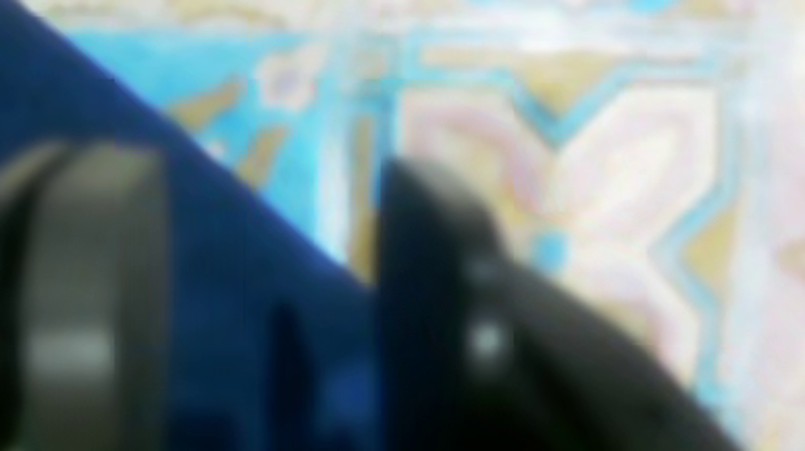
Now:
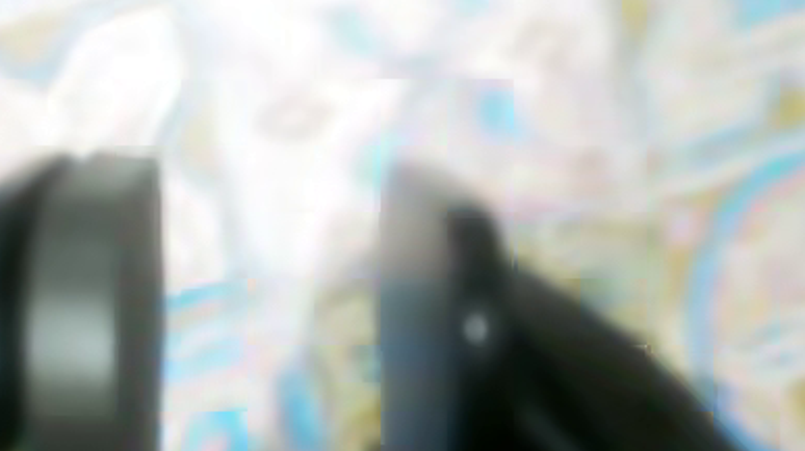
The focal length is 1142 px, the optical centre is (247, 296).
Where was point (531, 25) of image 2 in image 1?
out of view
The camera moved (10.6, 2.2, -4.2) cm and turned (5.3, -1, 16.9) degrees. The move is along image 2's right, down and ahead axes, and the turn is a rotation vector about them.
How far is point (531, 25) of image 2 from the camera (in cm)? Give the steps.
In image 1: out of view, so can't triangulate
Depth by eye ≈ 28.3 cm
